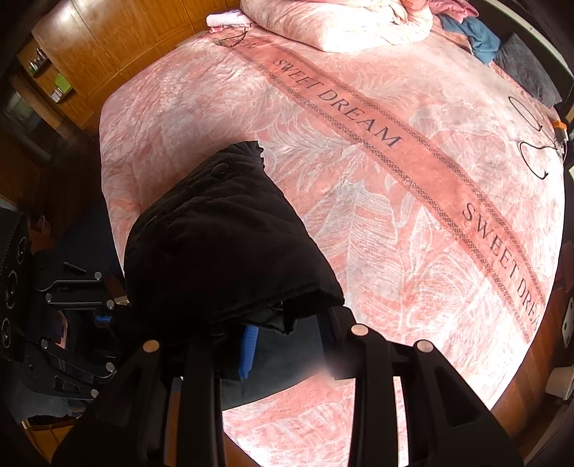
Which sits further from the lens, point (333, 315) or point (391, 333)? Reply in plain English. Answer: Between point (391, 333) and point (333, 315), the one lying at greater depth is point (391, 333).
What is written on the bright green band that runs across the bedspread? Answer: The band is salmon pink rather than green, and it reads "SWEET DREAM".
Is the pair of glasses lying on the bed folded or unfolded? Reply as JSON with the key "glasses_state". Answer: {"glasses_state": "unfolded"}
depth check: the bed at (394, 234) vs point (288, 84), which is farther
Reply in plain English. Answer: When the bed at (394, 234) and point (288, 84) are compared by camera distance, the farther is point (288, 84).
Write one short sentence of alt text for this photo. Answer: A black robotic gripper and a dark garment over a bed, seen from above in a room with wooden furniture.
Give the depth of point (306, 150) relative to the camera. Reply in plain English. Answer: Point (306, 150) lies at roughly 14.5 in from the camera.
